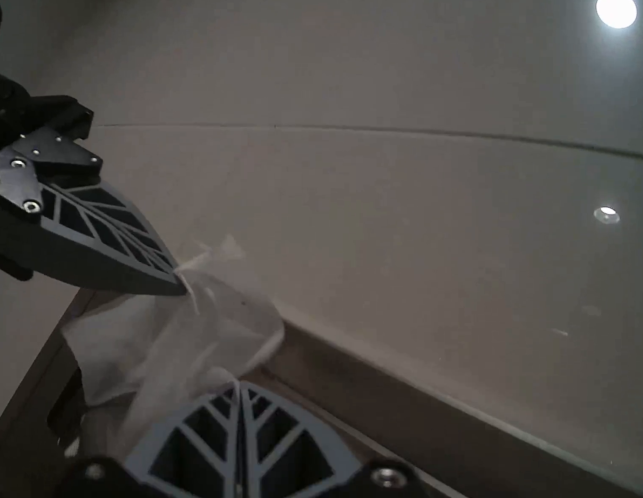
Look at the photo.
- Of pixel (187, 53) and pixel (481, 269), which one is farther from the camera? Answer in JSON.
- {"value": "pixel (187, 53)"}
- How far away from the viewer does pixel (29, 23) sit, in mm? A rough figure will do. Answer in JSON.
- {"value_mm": 955}
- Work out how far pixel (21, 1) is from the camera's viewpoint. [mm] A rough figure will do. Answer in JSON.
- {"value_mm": 922}
